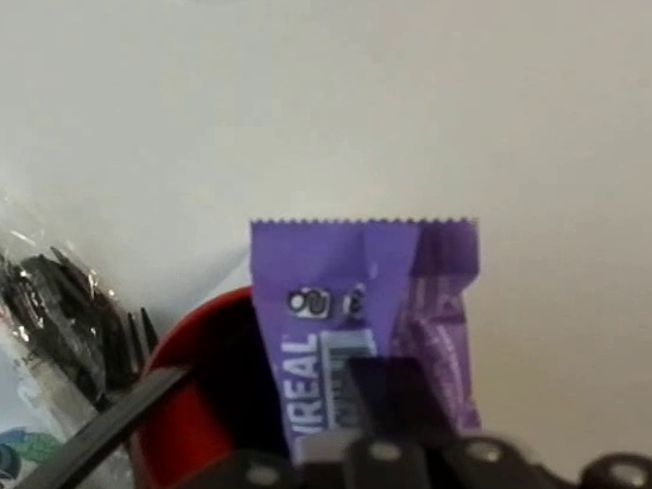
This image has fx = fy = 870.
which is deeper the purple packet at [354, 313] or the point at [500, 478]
The purple packet at [354, 313].
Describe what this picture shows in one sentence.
A purple packet is near the gripper above a red round container, with black plastic forks in clear wrapping to the left on a white surface.
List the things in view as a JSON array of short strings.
["purple packet", "red round container", "black forks in clear plastic", "black gripper parts", "white surface"]
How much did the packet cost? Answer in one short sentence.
The photo doesn't show what the packet cost, so I can't tell.
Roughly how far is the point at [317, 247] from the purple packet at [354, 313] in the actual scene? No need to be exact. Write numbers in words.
Fifteen millimetres.
